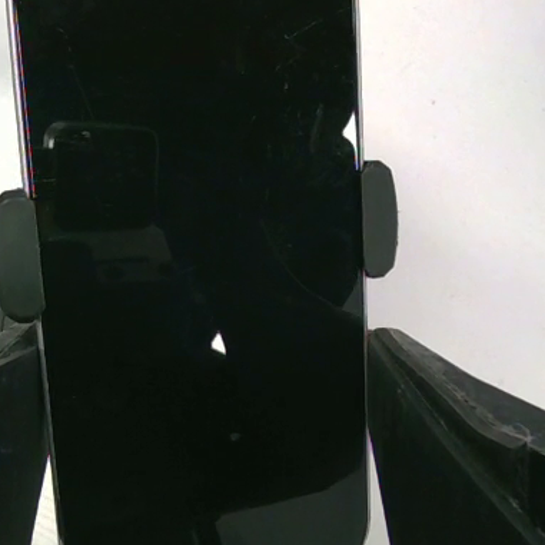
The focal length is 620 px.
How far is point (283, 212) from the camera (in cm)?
12.9
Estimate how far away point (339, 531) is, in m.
0.139
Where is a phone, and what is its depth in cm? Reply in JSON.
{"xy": [183, 16], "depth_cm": 12.1}
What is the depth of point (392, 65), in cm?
39.3
